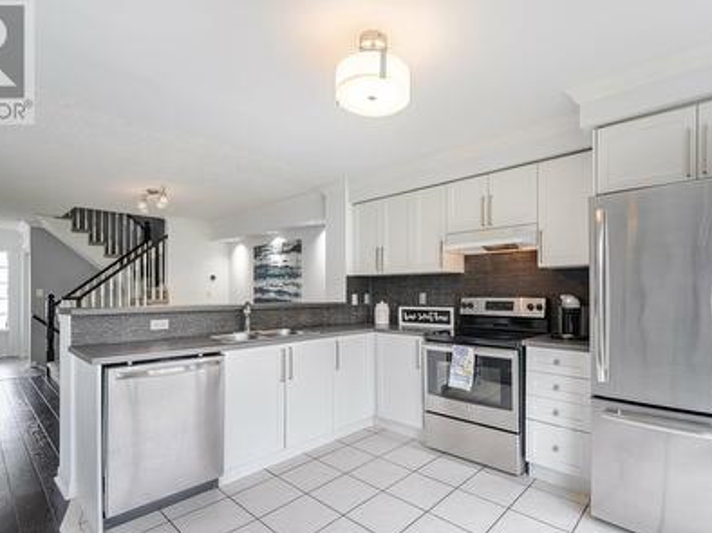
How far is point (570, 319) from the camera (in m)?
2.666
